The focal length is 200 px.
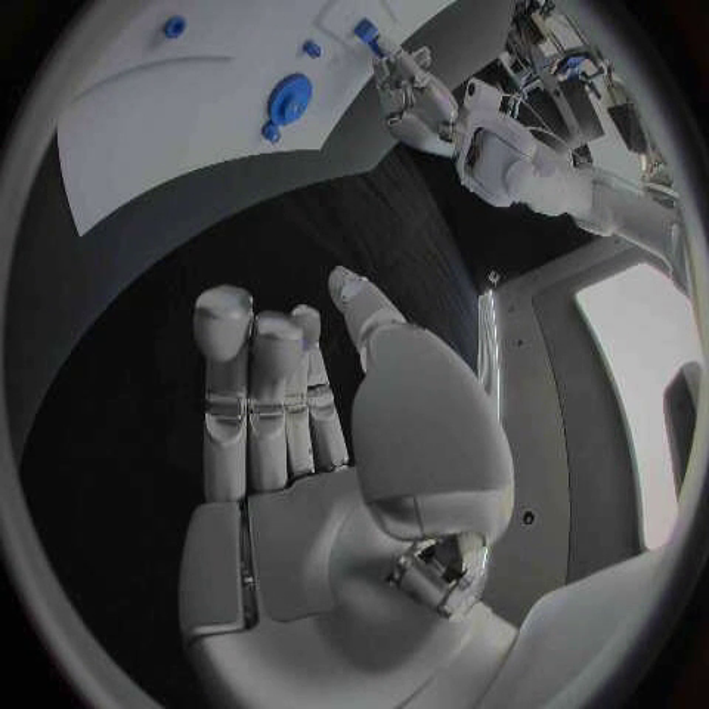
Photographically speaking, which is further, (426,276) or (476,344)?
(476,344)

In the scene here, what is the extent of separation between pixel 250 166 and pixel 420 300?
4.083ft

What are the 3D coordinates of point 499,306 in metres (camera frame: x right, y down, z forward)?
(1.890, -0.479, 2.039)

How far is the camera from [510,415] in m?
1.267

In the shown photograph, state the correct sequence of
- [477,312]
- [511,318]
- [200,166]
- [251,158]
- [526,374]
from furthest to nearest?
[477,312] → [511,318] → [526,374] → [251,158] → [200,166]

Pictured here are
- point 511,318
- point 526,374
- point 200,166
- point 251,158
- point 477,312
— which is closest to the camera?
point 200,166

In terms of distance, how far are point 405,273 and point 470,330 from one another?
129.0 centimetres

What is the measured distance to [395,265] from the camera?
115.4cm

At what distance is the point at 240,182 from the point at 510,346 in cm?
226.5

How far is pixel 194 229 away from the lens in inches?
8.94

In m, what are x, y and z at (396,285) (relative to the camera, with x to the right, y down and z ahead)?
(0.281, -0.323, 1.125)

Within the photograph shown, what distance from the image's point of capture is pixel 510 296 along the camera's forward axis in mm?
1957

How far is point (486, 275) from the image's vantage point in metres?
2.320

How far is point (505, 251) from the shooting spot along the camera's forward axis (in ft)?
6.446

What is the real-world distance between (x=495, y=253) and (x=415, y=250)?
5.350 ft

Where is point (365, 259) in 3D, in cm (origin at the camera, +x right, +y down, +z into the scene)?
(8.6, -39.0, 97.4)

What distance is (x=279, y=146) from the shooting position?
0.228 metres

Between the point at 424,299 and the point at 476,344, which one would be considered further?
the point at 476,344

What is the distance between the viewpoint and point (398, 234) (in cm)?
125.3

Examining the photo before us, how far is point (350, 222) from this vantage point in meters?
0.945

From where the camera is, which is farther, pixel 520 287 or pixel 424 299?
pixel 520 287

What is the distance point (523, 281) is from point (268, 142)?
2891mm

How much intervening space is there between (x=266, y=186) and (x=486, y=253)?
285.6 cm
